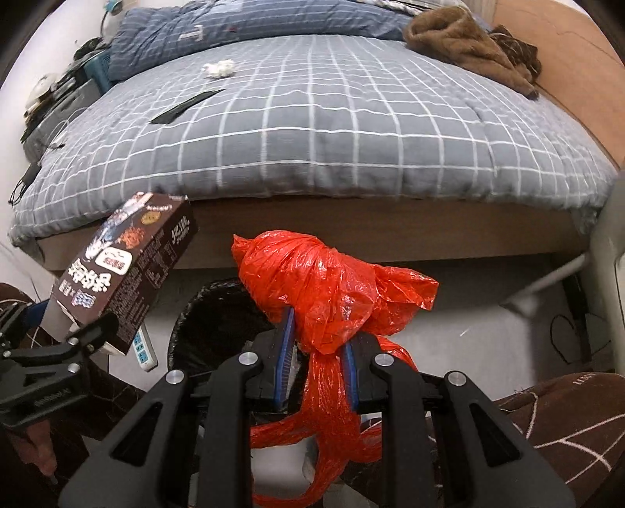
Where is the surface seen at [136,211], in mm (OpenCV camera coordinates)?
(-177, -42, 182)

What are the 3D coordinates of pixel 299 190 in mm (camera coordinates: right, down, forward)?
(-20, -69, 254)

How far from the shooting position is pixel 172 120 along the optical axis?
0.24 metres

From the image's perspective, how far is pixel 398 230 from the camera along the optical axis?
0.35 meters

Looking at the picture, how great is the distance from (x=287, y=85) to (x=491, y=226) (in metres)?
0.39

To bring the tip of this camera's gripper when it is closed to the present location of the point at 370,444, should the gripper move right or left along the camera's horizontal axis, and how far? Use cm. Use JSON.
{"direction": "right", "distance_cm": 2.4}

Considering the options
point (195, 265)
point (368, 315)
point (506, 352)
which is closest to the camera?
point (368, 315)

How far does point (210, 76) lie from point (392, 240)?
0.48 metres

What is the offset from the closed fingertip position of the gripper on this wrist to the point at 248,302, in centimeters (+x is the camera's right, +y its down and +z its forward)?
(-13.7, 5.5, 32.0)

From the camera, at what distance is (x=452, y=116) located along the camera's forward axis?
9.35 inches

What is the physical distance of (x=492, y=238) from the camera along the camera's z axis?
371 millimetres

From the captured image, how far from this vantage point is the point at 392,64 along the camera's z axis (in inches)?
14.67

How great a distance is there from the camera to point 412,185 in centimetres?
24.5

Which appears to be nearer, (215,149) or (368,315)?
(368,315)

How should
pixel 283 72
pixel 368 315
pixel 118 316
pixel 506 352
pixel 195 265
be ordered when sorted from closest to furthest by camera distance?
1. pixel 368 315
2. pixel 118 316
3. pixel 283 72
4. pixel 195 265
5. pixel 506 352

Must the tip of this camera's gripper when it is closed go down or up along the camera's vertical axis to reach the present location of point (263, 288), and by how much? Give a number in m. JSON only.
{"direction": "up", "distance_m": 0.020}

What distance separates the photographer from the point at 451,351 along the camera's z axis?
0.57 meters

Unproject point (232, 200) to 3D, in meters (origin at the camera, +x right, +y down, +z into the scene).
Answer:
(-0.108, -0.069, 0.285)

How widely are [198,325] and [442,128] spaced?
1.660ft

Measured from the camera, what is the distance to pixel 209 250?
383 mm

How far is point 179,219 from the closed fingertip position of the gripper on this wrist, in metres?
0.16

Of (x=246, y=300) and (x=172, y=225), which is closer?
(x=172, y=225)

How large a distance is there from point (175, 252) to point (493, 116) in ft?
1.46

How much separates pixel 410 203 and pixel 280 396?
291 mm

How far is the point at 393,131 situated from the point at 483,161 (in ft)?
0.40

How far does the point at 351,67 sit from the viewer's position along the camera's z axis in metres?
0.34

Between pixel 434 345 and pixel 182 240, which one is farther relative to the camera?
pixel 434 345
